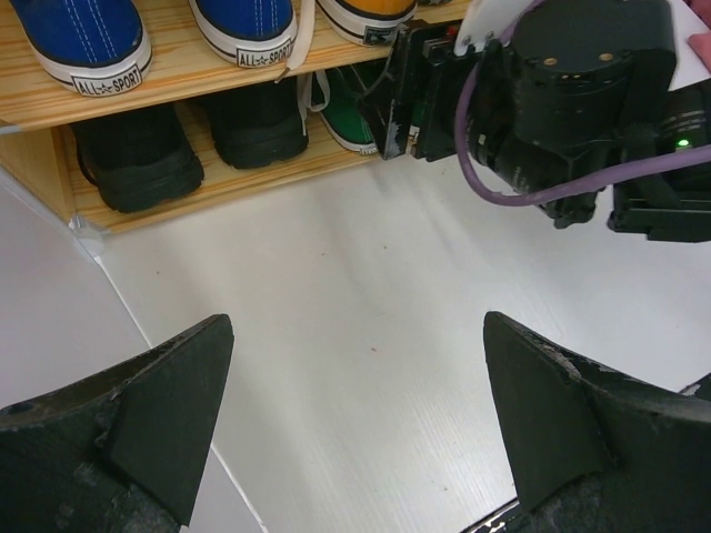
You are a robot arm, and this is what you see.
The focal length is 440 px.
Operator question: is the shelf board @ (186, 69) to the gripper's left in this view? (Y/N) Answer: Y
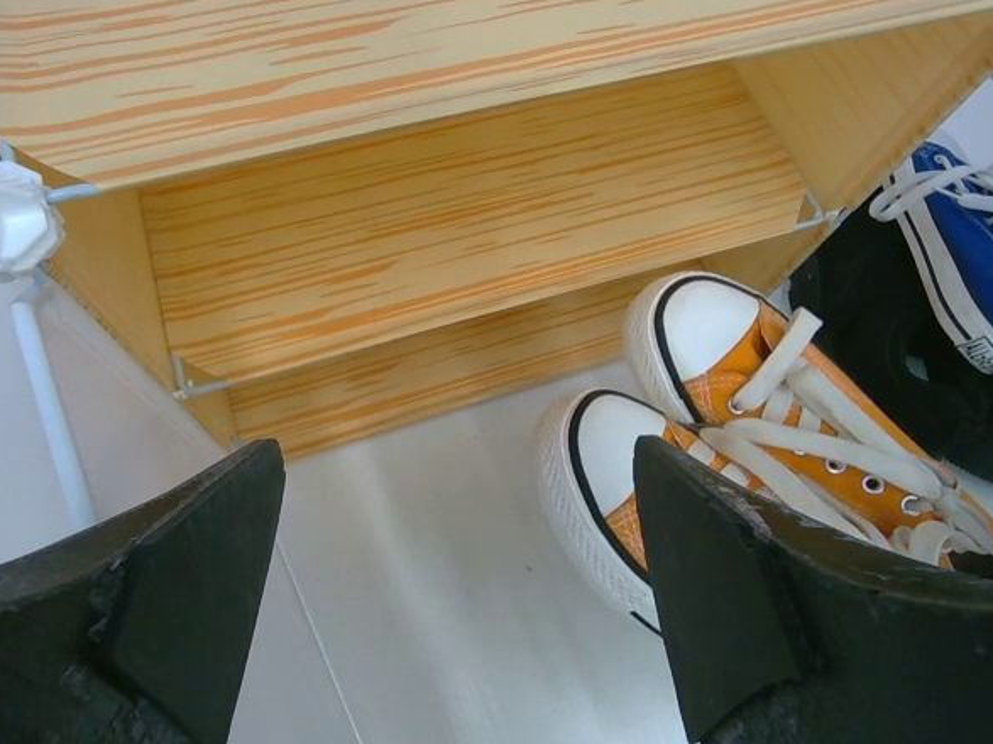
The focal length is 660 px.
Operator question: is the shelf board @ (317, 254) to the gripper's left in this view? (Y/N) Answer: Y
